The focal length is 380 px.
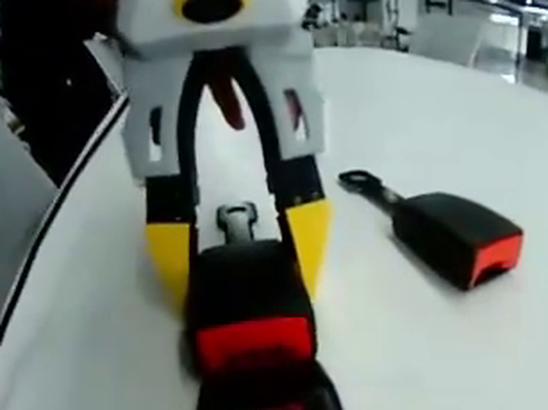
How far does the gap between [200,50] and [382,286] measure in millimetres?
148

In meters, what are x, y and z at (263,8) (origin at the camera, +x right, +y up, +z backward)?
(-0.004, 0.078, -0.133)

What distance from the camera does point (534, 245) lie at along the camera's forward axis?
217 mm

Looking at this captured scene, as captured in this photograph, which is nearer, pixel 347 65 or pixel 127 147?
pixel 127 147

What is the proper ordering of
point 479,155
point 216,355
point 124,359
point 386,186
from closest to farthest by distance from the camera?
point 216,355 → point 124,359 → point 386,186 → point 479,155

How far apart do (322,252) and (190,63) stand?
10.9cm

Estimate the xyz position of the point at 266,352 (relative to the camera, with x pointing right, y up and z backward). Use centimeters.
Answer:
(-0.3, -5.3, -13.0)

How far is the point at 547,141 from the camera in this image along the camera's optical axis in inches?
17.39

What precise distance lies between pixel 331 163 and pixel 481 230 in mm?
180

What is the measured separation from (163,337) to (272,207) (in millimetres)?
132

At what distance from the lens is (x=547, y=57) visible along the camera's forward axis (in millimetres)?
4328

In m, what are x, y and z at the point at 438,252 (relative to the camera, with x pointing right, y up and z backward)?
(0.089, -0.023, -0.190)

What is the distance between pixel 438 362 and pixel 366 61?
3.591 feet

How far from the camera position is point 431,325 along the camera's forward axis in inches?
6.34

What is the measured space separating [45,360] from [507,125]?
0.62 metres

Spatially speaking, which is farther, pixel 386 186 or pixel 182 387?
pixel 386 186

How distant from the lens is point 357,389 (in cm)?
13.3

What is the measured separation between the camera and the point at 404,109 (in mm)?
534

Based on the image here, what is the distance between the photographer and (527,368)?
0.13 meters

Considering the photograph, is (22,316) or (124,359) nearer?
(124,359)

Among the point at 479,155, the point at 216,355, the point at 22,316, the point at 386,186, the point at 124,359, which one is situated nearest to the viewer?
the point at 216,355

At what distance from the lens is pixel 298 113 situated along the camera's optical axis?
176 millimetres

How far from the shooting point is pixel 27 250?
273mm
